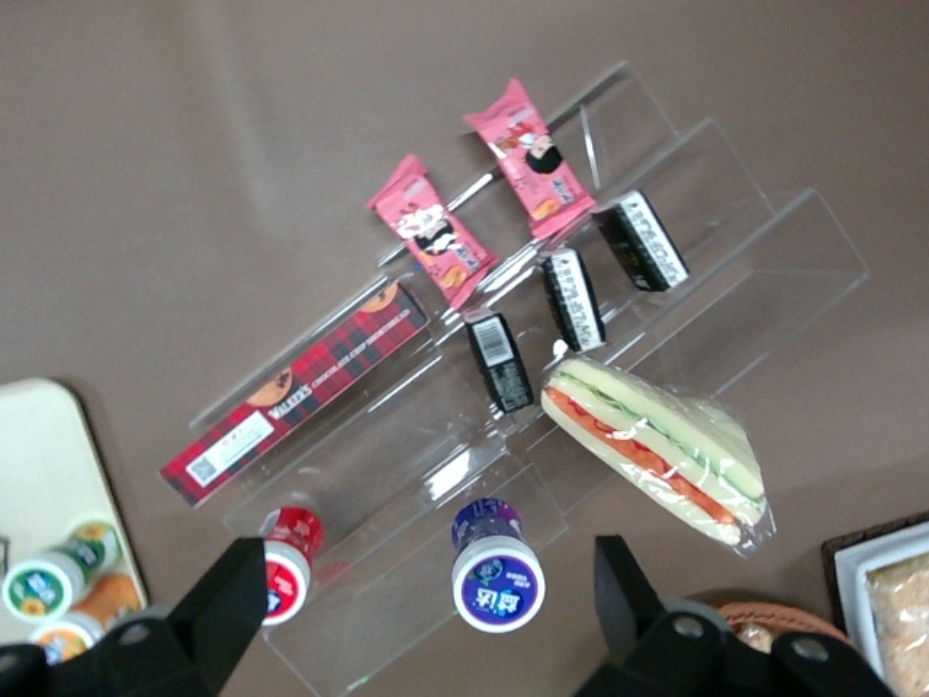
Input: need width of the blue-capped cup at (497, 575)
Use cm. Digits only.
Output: 5.1
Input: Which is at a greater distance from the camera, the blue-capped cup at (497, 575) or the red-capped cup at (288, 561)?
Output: red-capped cup
